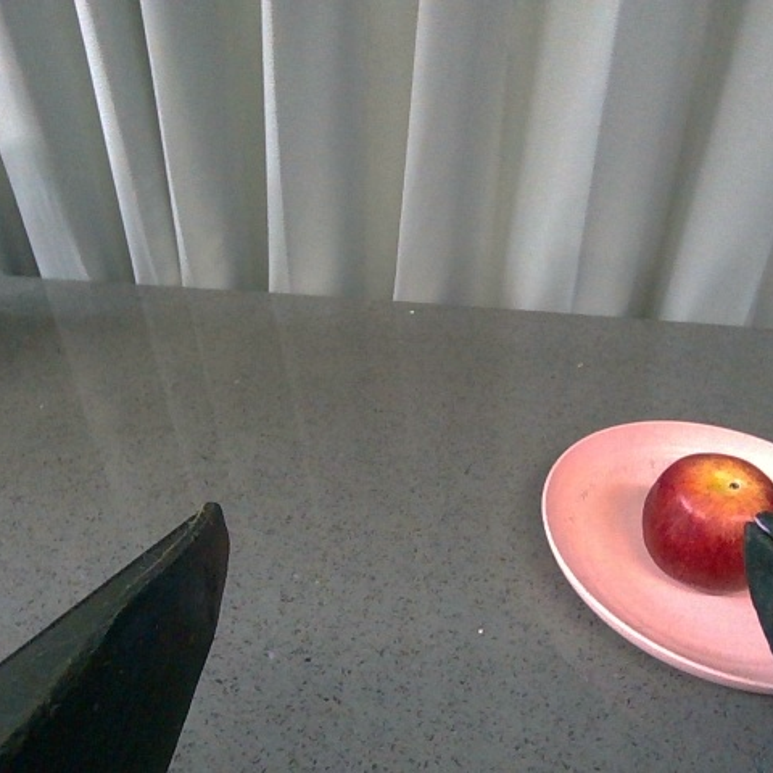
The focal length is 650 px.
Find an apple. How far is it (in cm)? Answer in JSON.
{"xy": [699, 506], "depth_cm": 36.0}
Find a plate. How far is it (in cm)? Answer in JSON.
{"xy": [591, 506], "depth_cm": 44.8}
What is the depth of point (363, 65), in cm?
63.4
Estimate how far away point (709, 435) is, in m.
0.492
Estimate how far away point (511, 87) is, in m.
0.630
